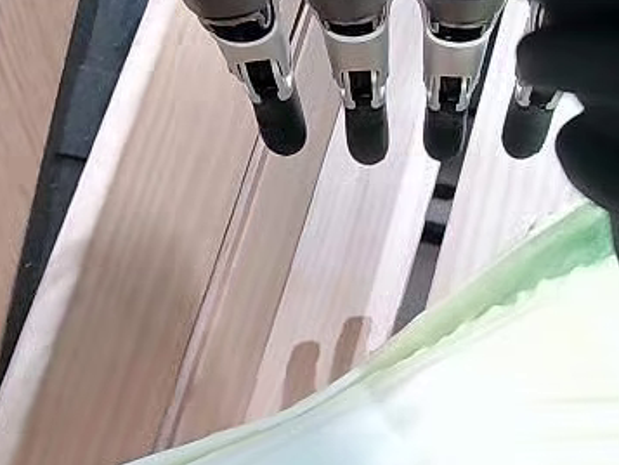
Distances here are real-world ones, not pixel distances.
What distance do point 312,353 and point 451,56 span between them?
15.4 centimetres

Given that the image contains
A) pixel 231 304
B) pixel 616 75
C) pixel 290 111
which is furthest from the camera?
pixel 231 304

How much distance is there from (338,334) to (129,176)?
131mm

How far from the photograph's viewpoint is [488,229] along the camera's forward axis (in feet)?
0.81

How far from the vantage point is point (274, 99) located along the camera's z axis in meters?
0.14

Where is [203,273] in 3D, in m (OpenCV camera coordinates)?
(-0.035, 0.014, 0.195)

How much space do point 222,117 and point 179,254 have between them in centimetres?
4.5

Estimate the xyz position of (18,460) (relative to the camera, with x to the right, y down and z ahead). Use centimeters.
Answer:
(-6.6, 5.4, 13.8)

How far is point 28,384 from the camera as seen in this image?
0.14 metres

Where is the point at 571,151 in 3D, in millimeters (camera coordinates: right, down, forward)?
(31, -10, 62)

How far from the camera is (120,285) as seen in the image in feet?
0.51

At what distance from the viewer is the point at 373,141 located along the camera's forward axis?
6.32 inches

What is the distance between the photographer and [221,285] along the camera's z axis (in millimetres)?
209

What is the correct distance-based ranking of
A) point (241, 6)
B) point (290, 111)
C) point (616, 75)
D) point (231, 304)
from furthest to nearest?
point (231, 304) > point (290, 111) > point (241, 6) > point (616, 75)

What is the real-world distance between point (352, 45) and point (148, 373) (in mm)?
114

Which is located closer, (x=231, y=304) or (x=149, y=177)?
(x=149, y=177)

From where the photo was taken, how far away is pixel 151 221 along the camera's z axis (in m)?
0.16

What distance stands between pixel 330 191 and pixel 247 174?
7.2cm

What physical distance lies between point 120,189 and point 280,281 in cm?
12.1

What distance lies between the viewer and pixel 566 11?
0.05 metres

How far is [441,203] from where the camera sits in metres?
0.26

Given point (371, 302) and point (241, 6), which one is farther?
point (371, 302)

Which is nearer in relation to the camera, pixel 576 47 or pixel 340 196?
pixel 576 47
